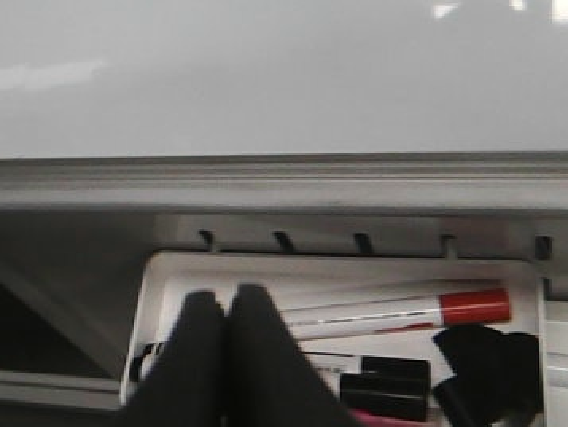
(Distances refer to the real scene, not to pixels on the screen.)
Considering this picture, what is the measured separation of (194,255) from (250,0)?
20.1 cm

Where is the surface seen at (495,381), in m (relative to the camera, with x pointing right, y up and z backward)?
(0.092, -0.072, -0.359)

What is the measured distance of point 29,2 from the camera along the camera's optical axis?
25.9cm

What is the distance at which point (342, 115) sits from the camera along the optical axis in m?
0.242

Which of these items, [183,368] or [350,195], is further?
[350,195]

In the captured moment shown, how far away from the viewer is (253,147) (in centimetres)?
25.3

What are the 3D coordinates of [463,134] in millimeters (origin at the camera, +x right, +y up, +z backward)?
(53, 23, -233)

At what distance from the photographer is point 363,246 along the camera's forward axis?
1.253 feet

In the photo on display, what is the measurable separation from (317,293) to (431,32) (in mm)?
200

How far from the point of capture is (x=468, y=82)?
0.228 metres

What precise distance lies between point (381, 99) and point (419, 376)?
0.173 meters

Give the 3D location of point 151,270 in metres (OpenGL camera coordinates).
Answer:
(-0.070, -0.030, -0.417)

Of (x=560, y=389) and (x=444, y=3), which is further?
(x=560, y=389)

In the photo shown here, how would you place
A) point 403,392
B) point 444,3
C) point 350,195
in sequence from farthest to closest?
point 403,392
point 350,195
point 444,3

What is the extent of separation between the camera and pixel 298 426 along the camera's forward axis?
0.265 ft

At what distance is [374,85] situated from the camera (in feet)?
0.774

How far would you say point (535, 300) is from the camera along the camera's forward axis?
36.5 centimetres

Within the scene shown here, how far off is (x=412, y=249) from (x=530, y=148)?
15.3 cm

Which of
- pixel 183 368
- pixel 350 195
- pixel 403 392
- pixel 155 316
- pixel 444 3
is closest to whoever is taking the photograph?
pixel 183 368

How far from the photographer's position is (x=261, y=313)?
0.345 ft

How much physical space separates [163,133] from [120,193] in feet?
0.089

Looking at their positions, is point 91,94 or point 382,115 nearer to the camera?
point 382,115

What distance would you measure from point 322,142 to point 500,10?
6.5cm
